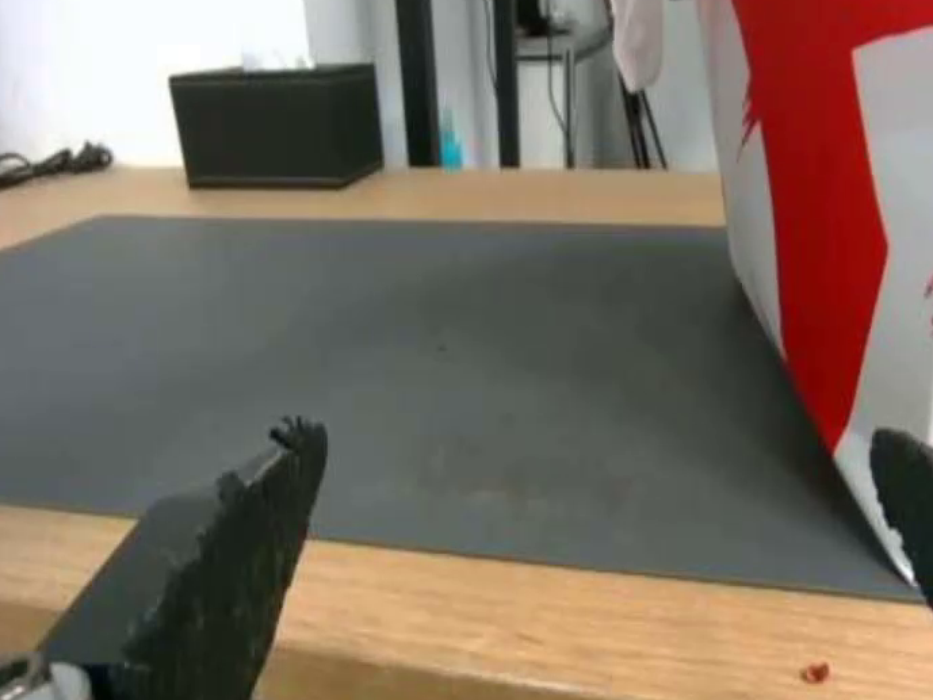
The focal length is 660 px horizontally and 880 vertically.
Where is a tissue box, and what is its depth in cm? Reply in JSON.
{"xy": [256, 129], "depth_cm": 75.8}
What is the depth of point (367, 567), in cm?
26.7
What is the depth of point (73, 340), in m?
0.437
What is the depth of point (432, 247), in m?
0.578
